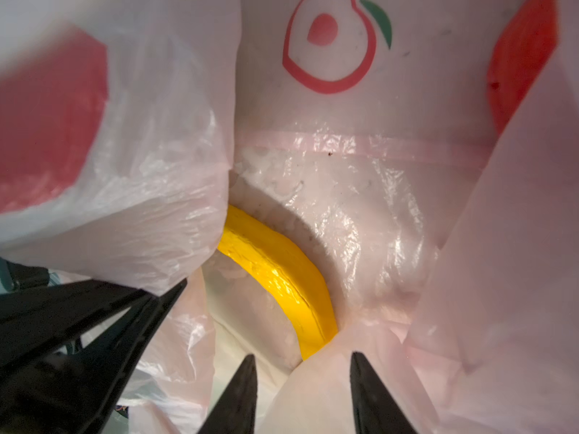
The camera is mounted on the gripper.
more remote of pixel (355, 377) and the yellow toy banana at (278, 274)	The yellow toy banana at (278, 274).
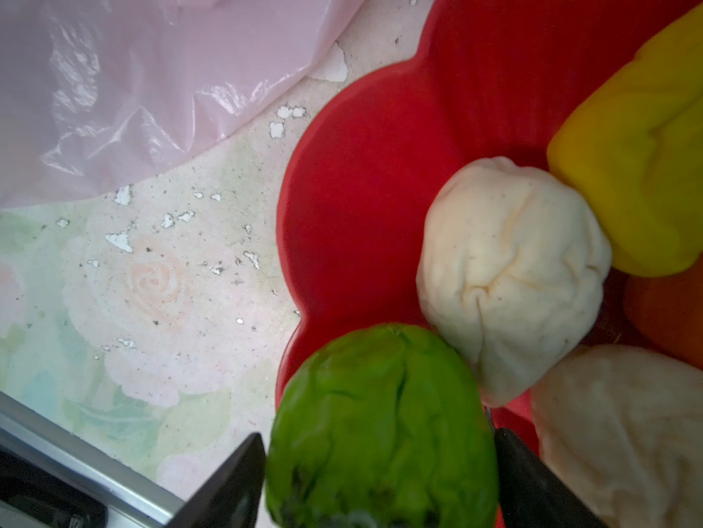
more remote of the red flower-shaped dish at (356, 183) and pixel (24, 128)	Pixel (24, 128).
